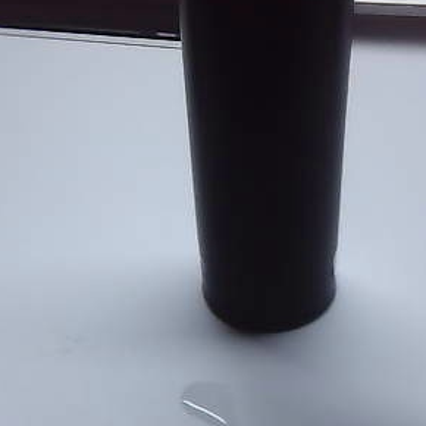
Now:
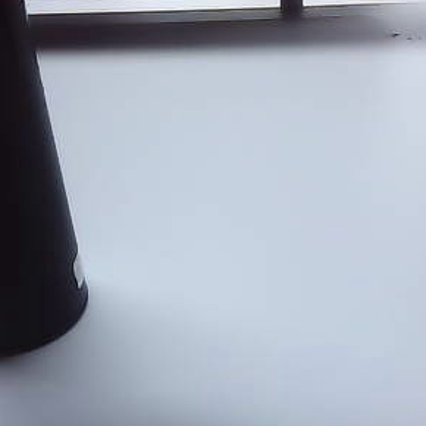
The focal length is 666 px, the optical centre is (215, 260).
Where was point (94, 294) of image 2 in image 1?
[342, 287]
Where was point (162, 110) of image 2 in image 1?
[404, 108]
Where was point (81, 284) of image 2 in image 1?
[334, 275]
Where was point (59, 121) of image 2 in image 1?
hidden
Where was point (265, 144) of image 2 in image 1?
out of view
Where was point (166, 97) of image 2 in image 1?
[409, 95]
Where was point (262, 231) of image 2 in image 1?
out of view
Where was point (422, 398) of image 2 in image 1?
out of view
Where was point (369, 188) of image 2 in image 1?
out of view
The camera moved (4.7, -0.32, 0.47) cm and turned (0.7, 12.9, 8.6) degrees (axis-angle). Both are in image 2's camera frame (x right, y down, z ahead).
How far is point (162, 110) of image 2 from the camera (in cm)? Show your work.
Match in image 1: (404, 108)
Lens distortion: small
Corrected for the turn = (404, 108) rotated by (-0.7, -12.9, -8.6) degrees = (226, 107)
Shift in x = 226 - 162 = 64 px
Pixels from centre = 226 - 215 = 11 px
Depth = (focal length * move right - pixels from centre * move ahead) / shift = (666 * 4.7 - 11 * 0.47) / 64 = (3130.2 - 5.17) / 64 = 3125.03 / 64 = 48.8 cm
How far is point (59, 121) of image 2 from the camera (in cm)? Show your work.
Match in image 1: hidden, so can't triangulate
Depth: about 49.1 cm
